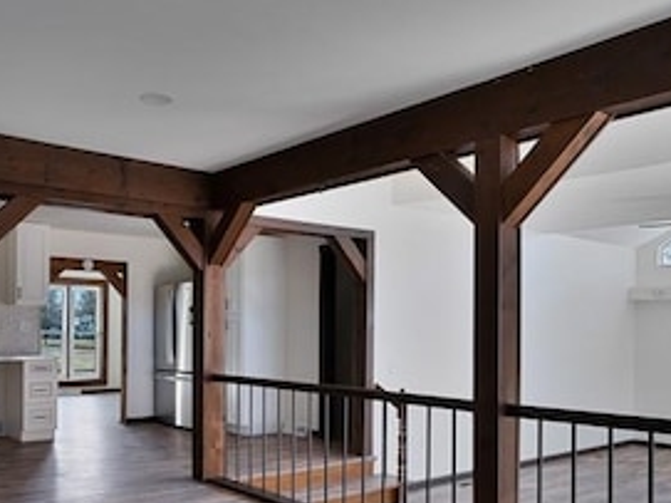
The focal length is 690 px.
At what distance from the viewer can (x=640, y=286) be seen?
386 inches

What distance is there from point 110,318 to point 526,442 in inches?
282

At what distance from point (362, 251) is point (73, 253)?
14.3 feet

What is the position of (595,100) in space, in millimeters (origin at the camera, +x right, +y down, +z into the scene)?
(1073, -619, 3296)

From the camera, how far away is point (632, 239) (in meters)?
9.37

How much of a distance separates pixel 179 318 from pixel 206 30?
5.98 meters

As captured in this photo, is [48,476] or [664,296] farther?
[664,296]

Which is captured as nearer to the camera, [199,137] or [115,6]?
[115,6]

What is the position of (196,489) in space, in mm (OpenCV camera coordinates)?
(-1066, 1810, 4929)

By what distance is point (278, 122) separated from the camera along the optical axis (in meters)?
4.32

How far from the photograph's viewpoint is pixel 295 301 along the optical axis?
27.0 ft

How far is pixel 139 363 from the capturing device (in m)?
8.75

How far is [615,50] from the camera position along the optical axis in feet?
10.7

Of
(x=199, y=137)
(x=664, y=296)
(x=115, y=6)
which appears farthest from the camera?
(x=664, y=296)

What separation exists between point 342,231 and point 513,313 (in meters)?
3.08

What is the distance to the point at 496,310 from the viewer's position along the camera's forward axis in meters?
3.59

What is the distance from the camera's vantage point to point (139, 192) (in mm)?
5050

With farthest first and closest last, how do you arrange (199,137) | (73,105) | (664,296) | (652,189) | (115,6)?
(664,296)
(652,189)
(199,137)
(73,105)
(115,6)

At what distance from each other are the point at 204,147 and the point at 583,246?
5780mm

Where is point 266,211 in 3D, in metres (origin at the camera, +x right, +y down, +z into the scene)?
(-0.64, -0.32, 5.97)

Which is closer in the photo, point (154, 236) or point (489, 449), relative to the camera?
point (489, 449)

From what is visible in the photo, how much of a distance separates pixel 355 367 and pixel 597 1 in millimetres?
4951

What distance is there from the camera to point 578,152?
11.3 feet
